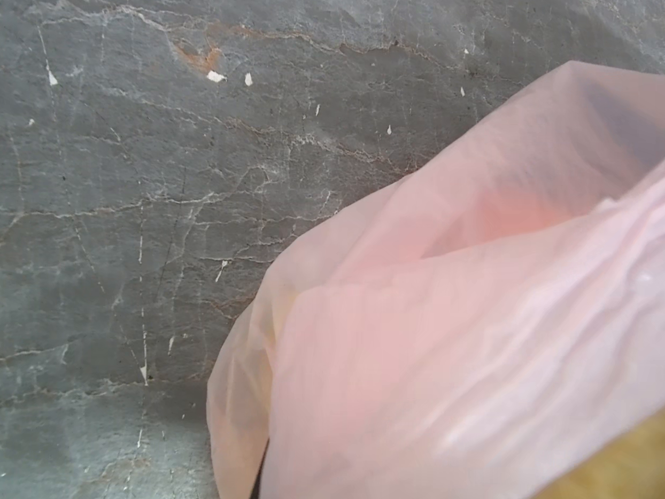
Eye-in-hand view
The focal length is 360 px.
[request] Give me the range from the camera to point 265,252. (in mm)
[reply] Approximately 148 mm.
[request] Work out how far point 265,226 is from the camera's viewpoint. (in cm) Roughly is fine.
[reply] The camera is 15 cm from point 265,226.
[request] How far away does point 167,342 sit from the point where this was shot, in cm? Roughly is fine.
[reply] The depth is 13 cm.
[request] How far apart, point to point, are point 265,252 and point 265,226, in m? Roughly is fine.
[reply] It comes to 0.01 m.
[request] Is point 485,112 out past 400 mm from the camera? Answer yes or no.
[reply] No
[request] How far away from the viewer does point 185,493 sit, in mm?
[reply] Estimated at 125 mm.
